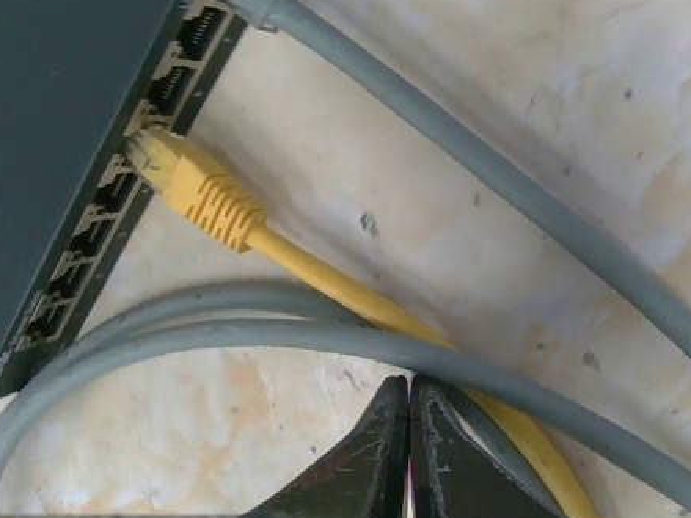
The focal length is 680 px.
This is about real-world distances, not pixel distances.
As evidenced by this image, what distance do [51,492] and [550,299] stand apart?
170 millimetres

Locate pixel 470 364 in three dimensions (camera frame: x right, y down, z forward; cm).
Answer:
(2.6, 2.2, 13.7)

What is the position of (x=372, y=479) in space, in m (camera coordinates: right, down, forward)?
(0.004, 0.028, 0.087)

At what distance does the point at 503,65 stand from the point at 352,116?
0.035m

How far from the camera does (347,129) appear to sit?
153 millimetres

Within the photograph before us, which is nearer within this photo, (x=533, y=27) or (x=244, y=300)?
(x=533, y=27)

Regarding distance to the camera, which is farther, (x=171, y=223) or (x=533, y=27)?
(x=171, y=223)

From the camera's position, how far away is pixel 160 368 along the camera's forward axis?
190 mm

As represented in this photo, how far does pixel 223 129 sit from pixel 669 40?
0.101 meters

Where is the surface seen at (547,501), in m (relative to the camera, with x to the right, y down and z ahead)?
(0.043, 0.052, 0.138)

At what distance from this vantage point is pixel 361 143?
15.2 centimetres

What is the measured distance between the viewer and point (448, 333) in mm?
148

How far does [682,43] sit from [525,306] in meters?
0.059

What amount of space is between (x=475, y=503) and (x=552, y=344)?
0.067 meters

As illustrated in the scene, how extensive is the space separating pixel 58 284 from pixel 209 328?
0.039 m

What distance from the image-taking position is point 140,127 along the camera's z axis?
158 millimetres

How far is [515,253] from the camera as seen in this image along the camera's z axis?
13.9 cm

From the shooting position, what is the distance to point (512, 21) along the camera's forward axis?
0.132 meters

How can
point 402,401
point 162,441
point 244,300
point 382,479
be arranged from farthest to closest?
point 162,441, point 244,300, point 402,401, point 382,479

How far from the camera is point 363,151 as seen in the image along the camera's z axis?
0.152 metres

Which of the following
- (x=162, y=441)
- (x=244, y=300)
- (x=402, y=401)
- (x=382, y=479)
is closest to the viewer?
(x=382, y=479)

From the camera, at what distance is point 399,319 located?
0.147 m

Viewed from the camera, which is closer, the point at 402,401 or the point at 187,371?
the point at 402,401
